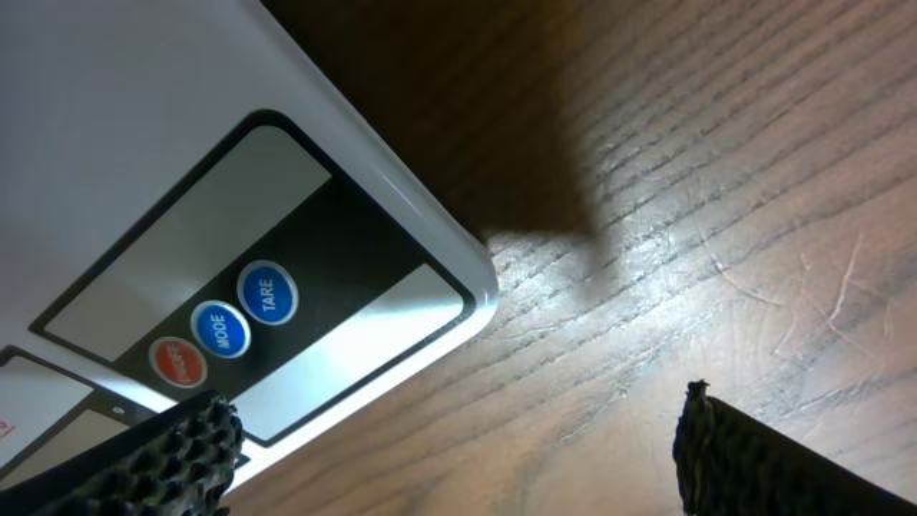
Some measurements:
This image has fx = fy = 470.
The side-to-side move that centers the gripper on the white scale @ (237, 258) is 3.9 cm left.
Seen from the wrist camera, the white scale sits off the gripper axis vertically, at 3.6 cm up.
